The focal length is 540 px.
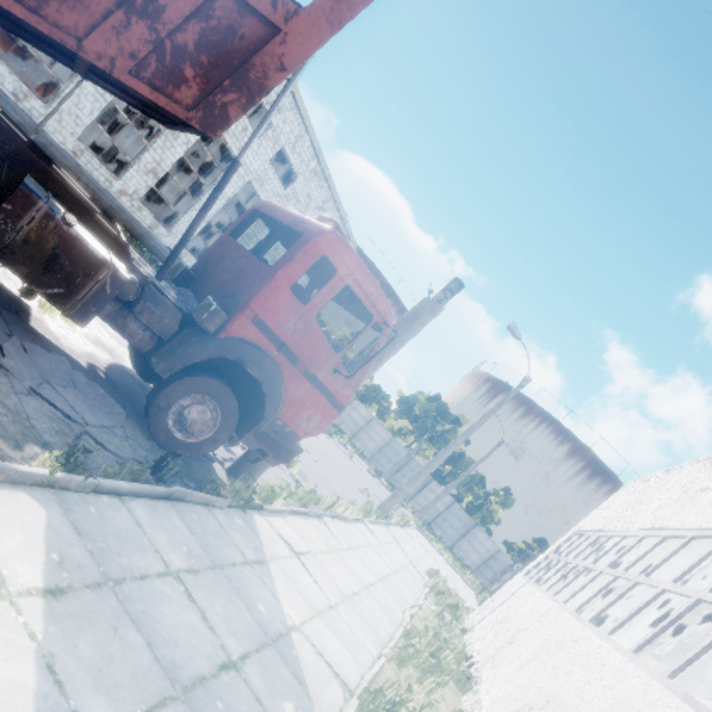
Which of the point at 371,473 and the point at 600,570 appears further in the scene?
the point at 371,473

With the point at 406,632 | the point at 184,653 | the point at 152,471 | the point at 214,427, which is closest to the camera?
the point at 184,653

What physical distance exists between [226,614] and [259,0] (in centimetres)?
605

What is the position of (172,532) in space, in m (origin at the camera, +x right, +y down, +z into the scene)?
(-2.00, 1.92, 5.48)

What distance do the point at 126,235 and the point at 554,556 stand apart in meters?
22.8

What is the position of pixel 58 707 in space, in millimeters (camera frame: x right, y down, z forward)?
(-1641, 1945, 2581)

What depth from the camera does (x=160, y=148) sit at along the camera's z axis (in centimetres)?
2542

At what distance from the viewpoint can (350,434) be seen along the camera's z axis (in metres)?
56.8

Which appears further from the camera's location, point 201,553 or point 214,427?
point 214,427

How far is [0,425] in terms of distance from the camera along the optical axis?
14.2ft

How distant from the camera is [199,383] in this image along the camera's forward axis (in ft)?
23.1

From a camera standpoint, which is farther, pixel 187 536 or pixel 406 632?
pixel 406 632

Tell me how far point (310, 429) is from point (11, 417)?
427 centimetres

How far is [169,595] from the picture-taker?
443cm

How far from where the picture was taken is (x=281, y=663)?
5197mm

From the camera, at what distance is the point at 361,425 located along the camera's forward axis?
5694 centimetres

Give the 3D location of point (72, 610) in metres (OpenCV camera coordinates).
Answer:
(-1.93, 1.73, 3.27)

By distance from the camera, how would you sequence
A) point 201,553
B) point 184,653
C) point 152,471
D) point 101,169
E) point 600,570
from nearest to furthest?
point 184,653 < point 201,553 < point 152,471 < point 600,570 < point 101,169

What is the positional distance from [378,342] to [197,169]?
32.9 metres

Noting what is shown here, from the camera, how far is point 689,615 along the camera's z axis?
710cm

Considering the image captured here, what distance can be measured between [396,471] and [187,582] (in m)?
51.1

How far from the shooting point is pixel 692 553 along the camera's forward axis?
17.8 m

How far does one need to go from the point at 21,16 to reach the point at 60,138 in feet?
64.8
